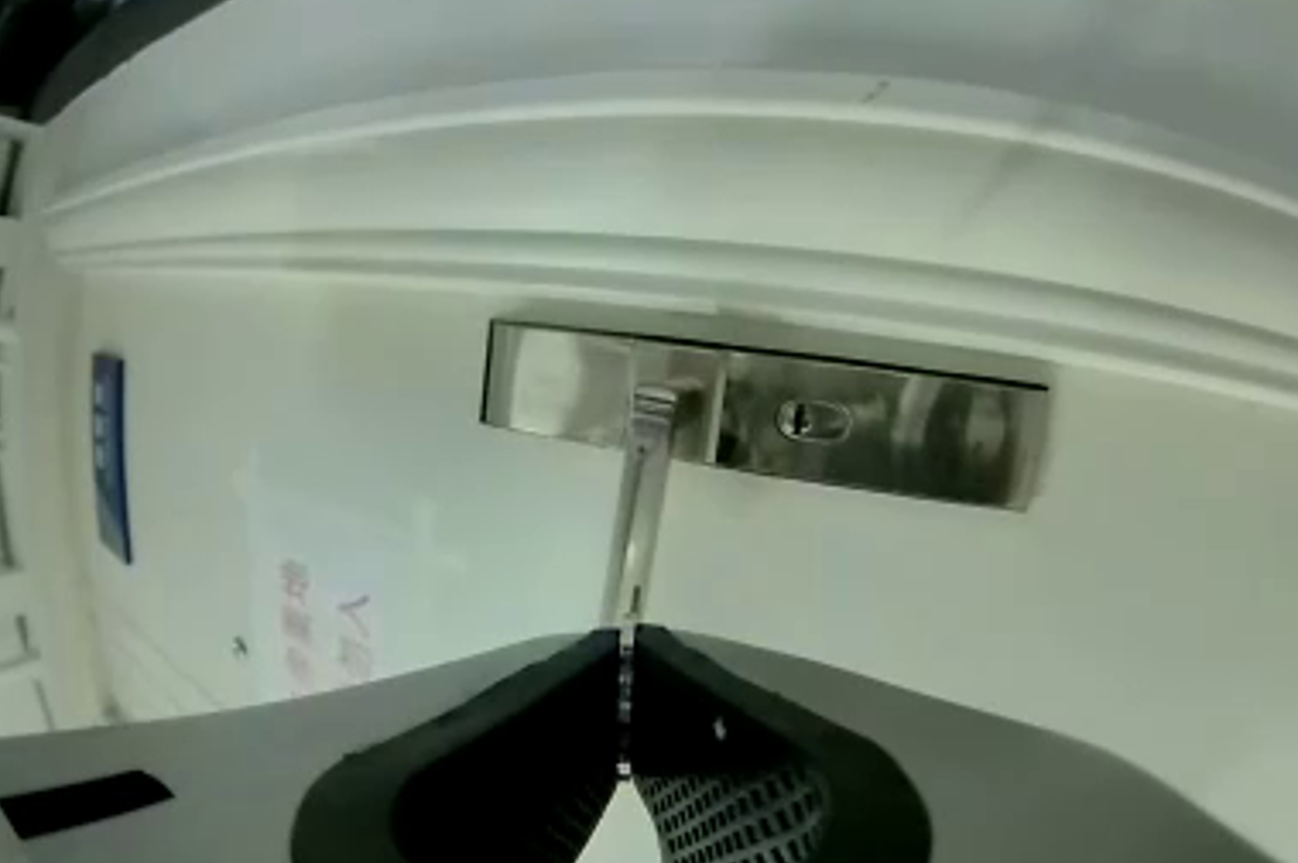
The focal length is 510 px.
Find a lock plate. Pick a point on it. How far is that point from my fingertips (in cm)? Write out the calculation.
Where the fingertips would meet: at (581, 627), depth ~ 10.7 cm
Lock plate: at (775, 416), depth ~ 26.8 cm
Ahead = object depth - fingertip depth = 26.8 - 10.7 = 16.1 cm
Right of the fingertips ~ 9.4 cm
Down from the fingertips ~ -3.6 cm
Total distance = sqrt(ahead**2 + right**2 + down**2) = sqrt(16.1**2 + 9.4**2 + (-3.6)**2) = 19.0 cm
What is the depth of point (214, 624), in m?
0.471
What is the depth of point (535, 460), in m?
0.327
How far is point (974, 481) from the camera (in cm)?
23.4
